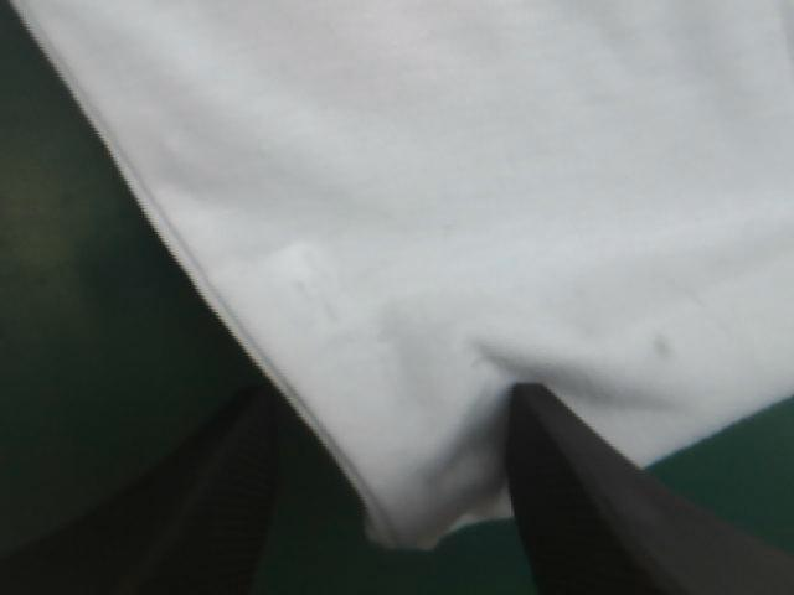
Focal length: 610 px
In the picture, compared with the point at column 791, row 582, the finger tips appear higher.
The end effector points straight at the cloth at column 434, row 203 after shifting 0.7 centimeters right and 4.2 centimeters up.
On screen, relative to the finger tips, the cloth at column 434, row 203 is higher.
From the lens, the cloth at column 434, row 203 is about 11.8 centimeters away.
